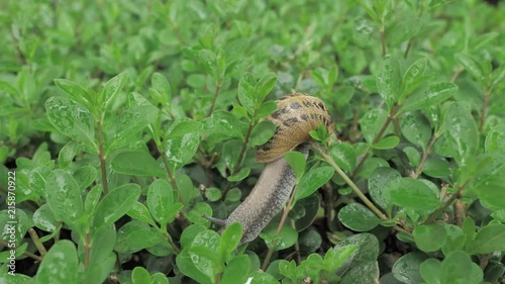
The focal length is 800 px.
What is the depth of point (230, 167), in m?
0.315
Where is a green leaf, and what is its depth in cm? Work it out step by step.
Location: (461, 131)
Edges: (456, 102), (466, 163)
Size in the image = sqrt((466 - 456)^2 + (163 - 102)^2) = 62 px
True size: about 1.9 cm
Depth = focal length * true size / size in the image = 800 * 1.9 / 62 = 24.5 cm
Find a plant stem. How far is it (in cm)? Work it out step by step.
Location: (355, 187)
Edges: (312, 144), (409, 233)
Size in the image = sqrt((409 - 312)^2 + (233 - 144)^2) = 132 px
True size: about 4.7 cm
Depth = focal length * true size / size in the image = 800 * 4.7 / 132 = 28.5 cm
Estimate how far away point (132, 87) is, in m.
0.367
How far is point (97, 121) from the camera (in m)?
0.274
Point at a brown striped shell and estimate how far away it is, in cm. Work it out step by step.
Location: (292, 124)
Edges: (258, 162), (318, 98)
Size in the image = sqrt((318 - 258)^2 + (162 - 98)^2) = 88 px
True size: about 3.6 cm
Depth = focal length * true size / size in the image = 800 * 3.6 / 88 = 32.7 cm
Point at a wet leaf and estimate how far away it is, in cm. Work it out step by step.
Location: (358, 217)
Edges: (338, 211), (378, 223)
Size in the image = sqrt((378 - 338)^2 + (223 - 211)^2) = 42 px
True size: about 1.5 cm
Depth = focal length * true size / size in the image = 800 * 1.5 / 42 = 28.6 cm
